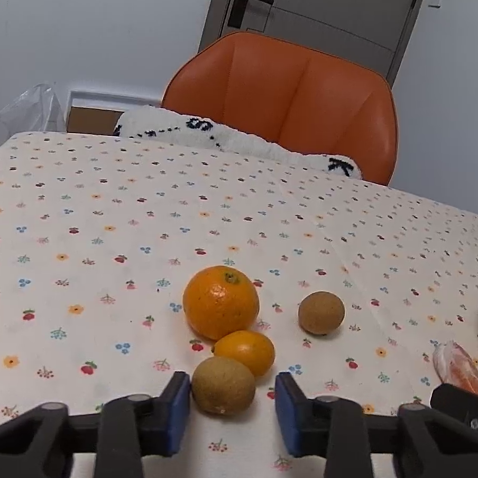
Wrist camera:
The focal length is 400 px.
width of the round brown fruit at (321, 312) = 2.8 cm.
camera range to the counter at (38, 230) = 24.2 cm.
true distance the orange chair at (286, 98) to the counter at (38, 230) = 66.6 cm.
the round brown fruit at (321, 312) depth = 21.9 cm.
